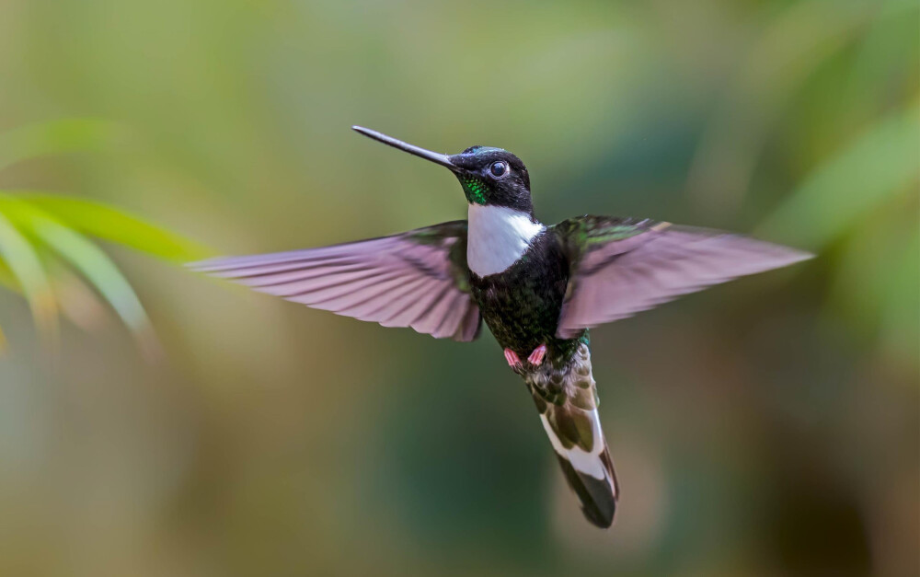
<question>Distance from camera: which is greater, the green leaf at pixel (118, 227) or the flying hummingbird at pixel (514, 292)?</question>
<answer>The green leaf</answer>
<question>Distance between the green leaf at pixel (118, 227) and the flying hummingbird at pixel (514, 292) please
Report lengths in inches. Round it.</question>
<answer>Approx. 4 inches</answer>
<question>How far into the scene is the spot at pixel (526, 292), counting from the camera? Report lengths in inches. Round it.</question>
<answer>Approx. 10 inches</answer>
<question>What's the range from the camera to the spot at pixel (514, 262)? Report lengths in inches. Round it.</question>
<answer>Approx. 10 inches</answer>
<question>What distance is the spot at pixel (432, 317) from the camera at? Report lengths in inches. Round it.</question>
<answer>Approx. 11 inches</answer>
